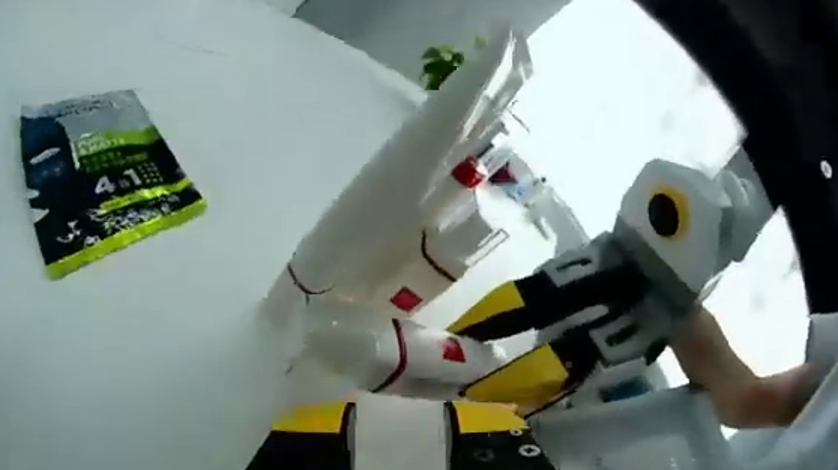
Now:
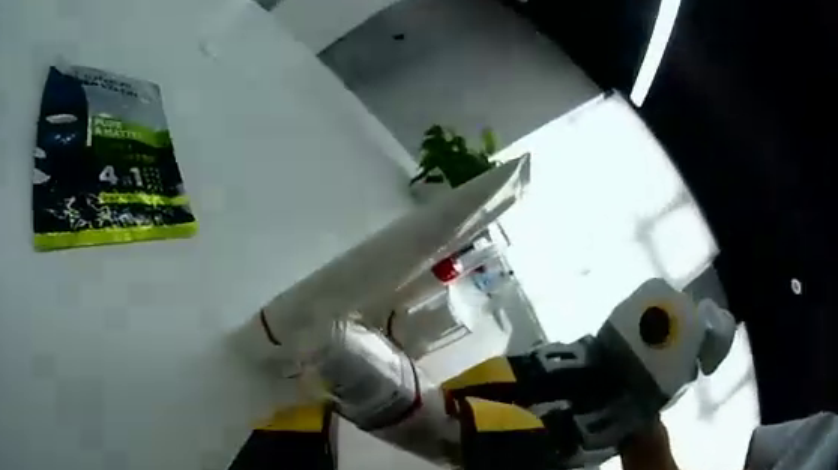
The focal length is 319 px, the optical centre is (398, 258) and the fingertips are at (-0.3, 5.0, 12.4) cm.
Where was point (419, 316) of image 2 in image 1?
[452, 230]
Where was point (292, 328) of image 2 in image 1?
[318, 274]
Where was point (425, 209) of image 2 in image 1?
[426, 110]
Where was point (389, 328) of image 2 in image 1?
[424, 249]
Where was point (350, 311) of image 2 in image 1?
[373, 242]
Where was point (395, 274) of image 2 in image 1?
[410, 191]
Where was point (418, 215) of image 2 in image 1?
[415, 121]
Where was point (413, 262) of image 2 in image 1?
[426, 174]
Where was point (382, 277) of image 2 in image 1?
[396, 197]
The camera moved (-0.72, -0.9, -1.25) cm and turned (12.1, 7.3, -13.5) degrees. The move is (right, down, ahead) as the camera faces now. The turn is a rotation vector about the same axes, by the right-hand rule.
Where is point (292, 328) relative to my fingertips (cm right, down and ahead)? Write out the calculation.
Same point in image 1: (318, 274)
Lens distortion: too large to triangulate
Estimated depth ≈ 15.9 cm
Right of the camera ≈ -5.6 cm
Down from the camera ≈ 3.7 cm
From the fingertips = (right, down, depth) - fingertips = (-5.6, 3.7, 15.9) - (-0.3, 5.0, 12.4) = (-5.3, -1.3, 3.5) cm
Is that point where the fingertips would close? no
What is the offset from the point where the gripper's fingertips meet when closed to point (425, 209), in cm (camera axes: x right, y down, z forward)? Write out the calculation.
Same point in image 1: (426, 110)
Lens distortion: too large to triangulate
Estimated depth ≈ 13.0 cm
Right of the camera = (x - centre x) · depth / focal length = (425 - 398) · 13.0 / 319 = 1.1 cm
Down from the camera = (y - centre y) · depth / focal length = (209 - 258) · 13.0 / 319 = -2.0 cm
From the fingertips = (right, down, depth) - fingertips = (1.1, -2.0, 13.0) - (-0.3, 5.0, 12.4) = (1.4, -7.0, 0.6) cm
Is that point where the fingertips would close? no
